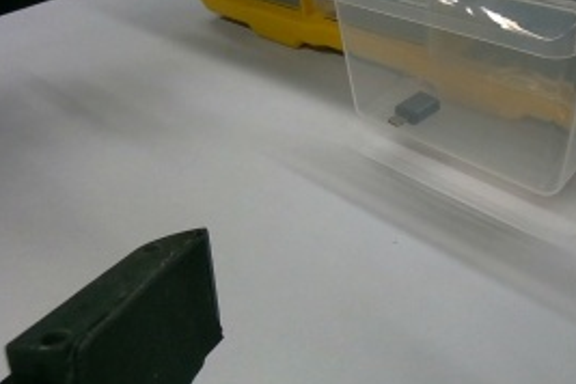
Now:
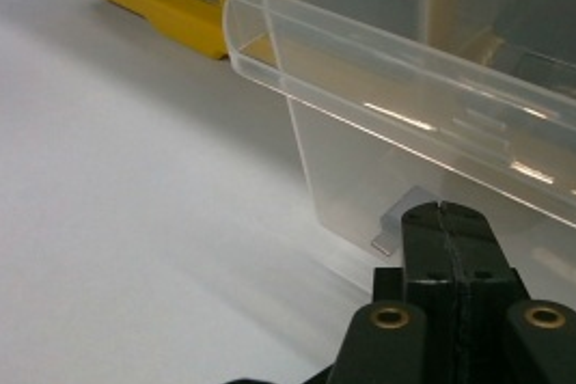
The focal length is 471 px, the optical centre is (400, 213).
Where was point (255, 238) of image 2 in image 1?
[318, 142]
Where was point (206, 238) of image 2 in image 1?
[286, 143]
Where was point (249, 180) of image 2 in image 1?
[315, 113]
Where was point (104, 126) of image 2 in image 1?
[220, 87]
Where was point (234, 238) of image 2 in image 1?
[304, 142]
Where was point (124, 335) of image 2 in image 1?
[234, 189]
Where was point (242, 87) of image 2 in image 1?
[313, 63]
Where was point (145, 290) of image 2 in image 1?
[247, 168]
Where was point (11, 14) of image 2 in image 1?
[158, 29]
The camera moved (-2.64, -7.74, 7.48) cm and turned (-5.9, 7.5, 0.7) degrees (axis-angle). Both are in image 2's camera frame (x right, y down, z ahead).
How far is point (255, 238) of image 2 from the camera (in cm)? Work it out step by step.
Match in image 1: (318, 142)
Lens distortion: small
Corrected for the turn = (318, 142) rotated by (5.9, -7.5, -0.7) degrees = (249, 90)
Disparity in y = 90 - 238 = -148 px
Pixels from centre = 90 - 213 = -123 px
Depth = (focal length * move down - pixels from centre * move ahead) / disparity = (471 * (-7.74) - (-123) * 7.48) / (-148) = (-3645.54 - (-920.04)) / (-148) = -2725.5 / (-148) = 18.4 cm
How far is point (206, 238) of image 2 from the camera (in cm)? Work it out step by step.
Match in image 1: (286, 143)
Lens distortion: small
Corrected for the turn = (286, 143) rotated by (5.9, -7.5, -0.7) degrees = (214, 90)
Disparity in y = 90 - 238 = -148 px
Pixels from centre = 90 - 213 = -123 px
Depth = (focal length * move down - pixels from centre * move ahead) / disparity = (471 * (-7.74) - (-123) * 7.48) / (-148) = (-3645.54 - (-920.04)) / (-148) = -2725.5 / (-148) = 18.4 cm
